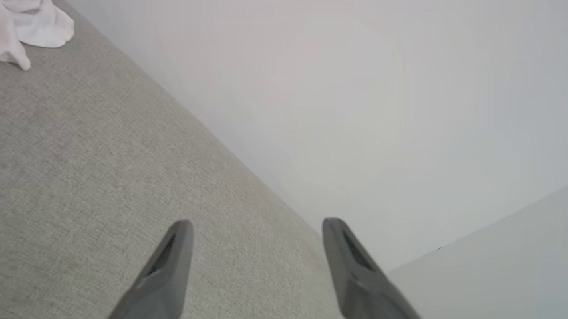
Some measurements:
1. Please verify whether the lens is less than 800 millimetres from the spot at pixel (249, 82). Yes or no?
Yes
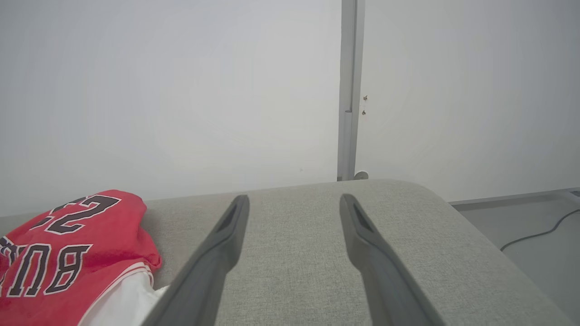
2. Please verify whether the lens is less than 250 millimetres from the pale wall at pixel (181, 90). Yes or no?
No
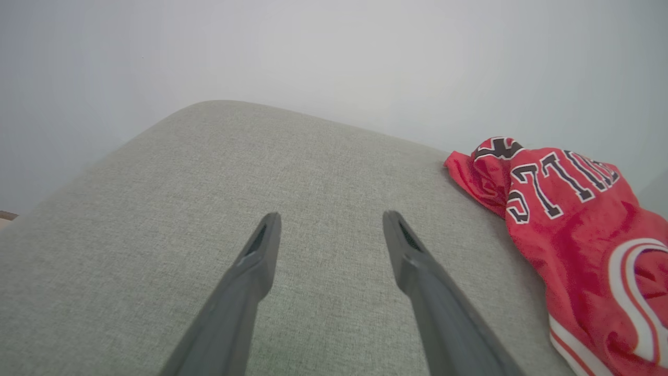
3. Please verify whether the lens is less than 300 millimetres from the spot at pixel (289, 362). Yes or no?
Yes
